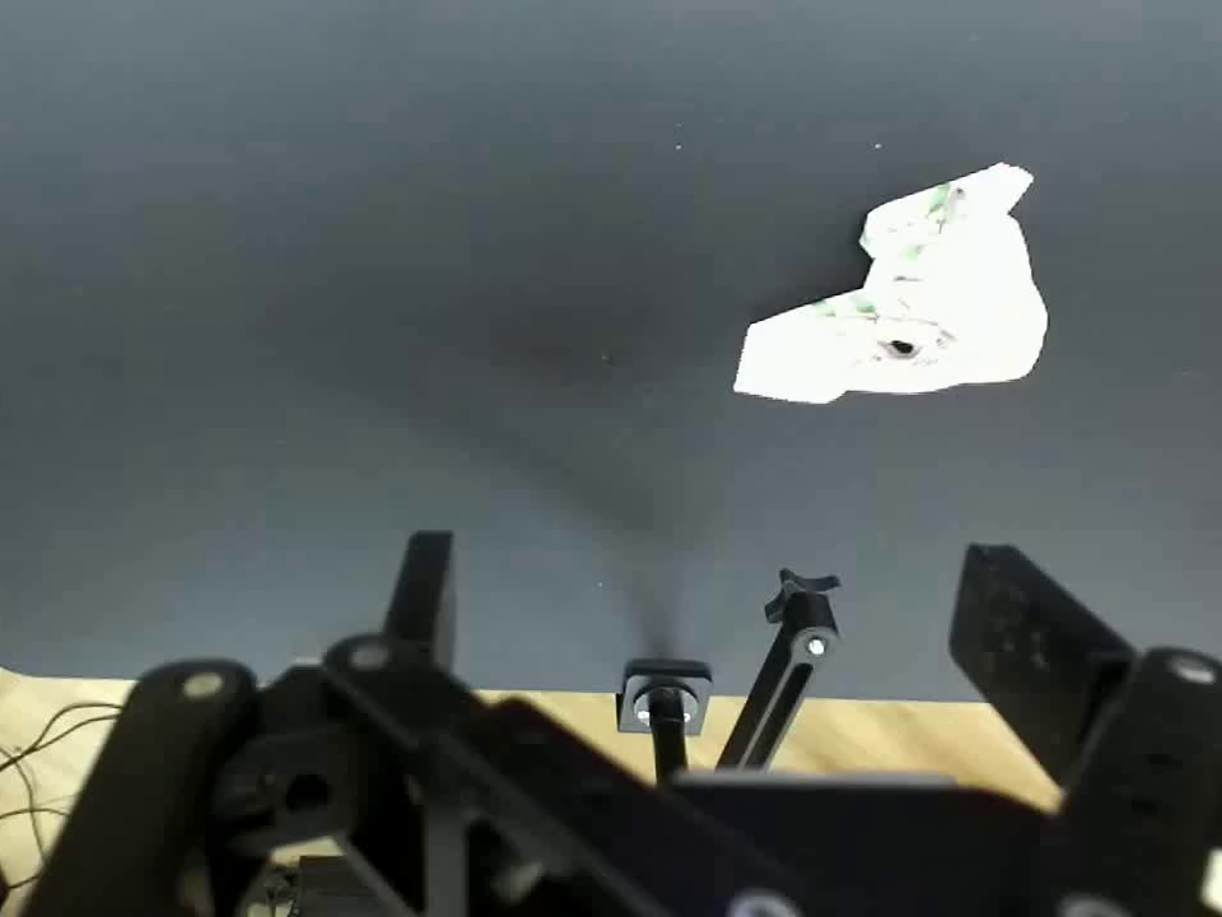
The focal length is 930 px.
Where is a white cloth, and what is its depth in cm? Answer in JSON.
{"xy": [934, 329], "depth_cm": 56.0}
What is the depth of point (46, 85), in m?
0.566
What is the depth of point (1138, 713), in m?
0.100
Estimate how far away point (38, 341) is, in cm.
66.2
